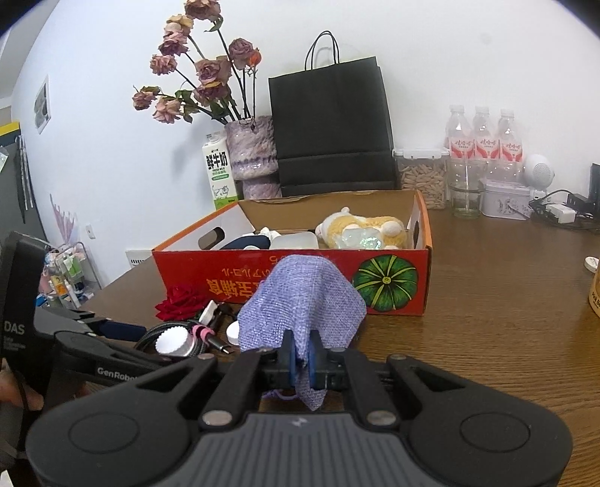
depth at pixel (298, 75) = 49 cm.
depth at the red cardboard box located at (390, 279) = 24 cm.
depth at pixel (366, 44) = 48 cm.
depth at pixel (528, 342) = 18 cm.
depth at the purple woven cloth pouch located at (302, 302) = 14 cm.
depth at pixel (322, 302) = 15 cm.
